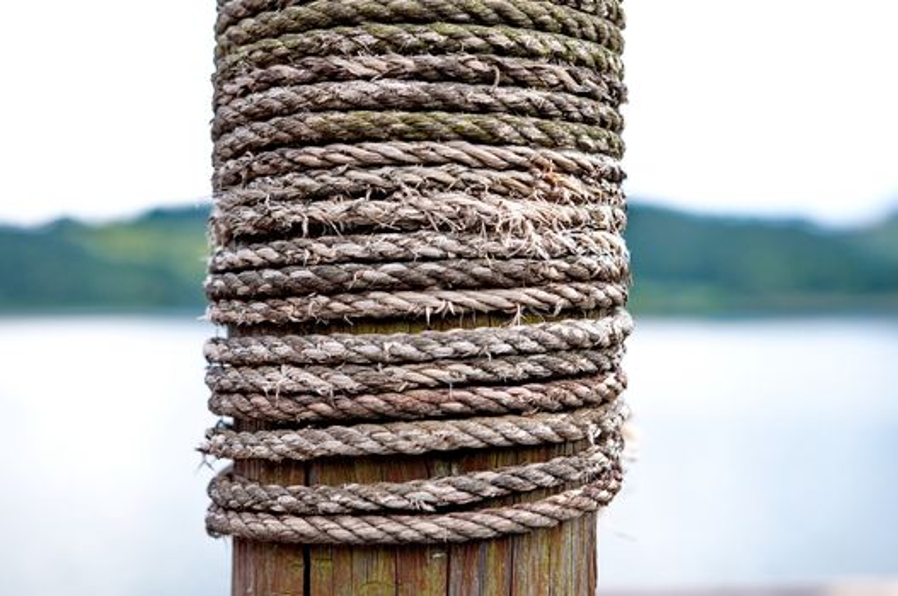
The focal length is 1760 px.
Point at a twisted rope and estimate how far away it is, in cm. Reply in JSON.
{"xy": [423, 344], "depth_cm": 95.3}
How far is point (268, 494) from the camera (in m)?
0.98
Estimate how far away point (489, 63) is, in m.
0.97
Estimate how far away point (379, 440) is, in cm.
94.9
